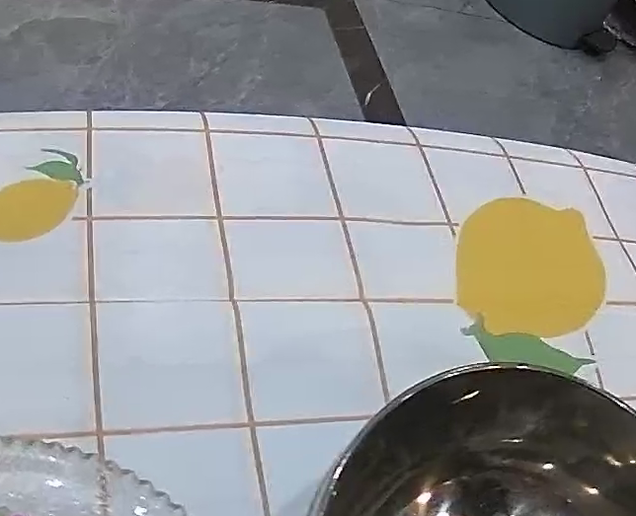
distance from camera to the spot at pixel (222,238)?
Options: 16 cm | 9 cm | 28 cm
28 cm
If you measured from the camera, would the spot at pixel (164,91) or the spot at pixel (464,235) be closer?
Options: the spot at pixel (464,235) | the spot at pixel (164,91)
the spot at pixel (464,235)
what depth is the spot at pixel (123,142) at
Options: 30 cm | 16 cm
30 cm
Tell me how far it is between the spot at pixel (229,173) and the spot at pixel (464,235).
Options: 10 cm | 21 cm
10 cm
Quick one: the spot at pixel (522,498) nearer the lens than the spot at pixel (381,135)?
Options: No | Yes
Yes
